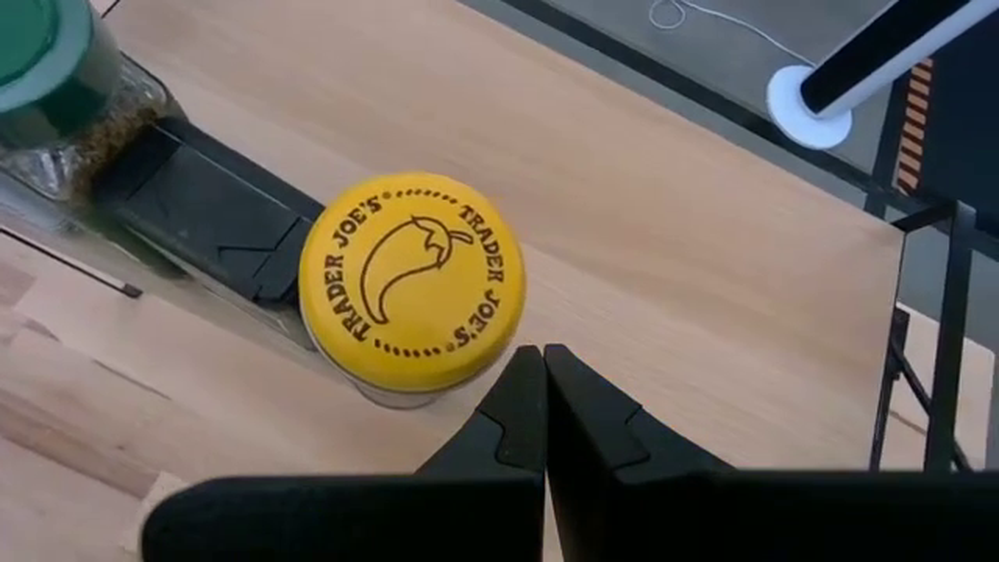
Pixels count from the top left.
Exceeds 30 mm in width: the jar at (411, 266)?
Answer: yes
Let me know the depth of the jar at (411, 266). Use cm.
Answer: It's roughly 10.8 cm from the lens.
